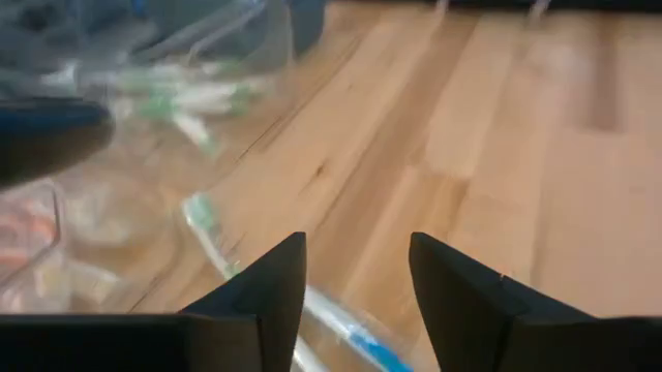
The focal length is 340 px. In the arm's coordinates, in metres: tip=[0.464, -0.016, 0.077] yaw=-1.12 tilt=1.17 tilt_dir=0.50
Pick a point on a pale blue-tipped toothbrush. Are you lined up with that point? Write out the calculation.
Pale blue-tipped toothbrush: at (352, 330)
Where the gripper would land if lowered vertically: (372, 347)
Error right in the picture ~ -0.009 m
Error up in the picture ~ 0.009 m
Picture right, in the arm's axes = (cos(yaw), sin(yaw)) = (cos(-1.12), sin(-1.12)) = (0.436, -0.900)
Picture up, in the arm's axes = (-sin(yaw), cos(yaw)) = (0.900, 0.436)
Move = error right * picture right + error up * picture up = -0.009 * (0.436, -0.900) + 0.009 * (0.900, 0.436) = (0.004, 0.012) m
Target = tip + move = (0.464, -0.016) + (0.004, 0.012) = (0.468, -0.004) m
Distance to move = sqrt(0.004**2 + 0.012**2) = 0.013 m
Lined up (within 0.02 m)? 0.013 < 0.02, so yes
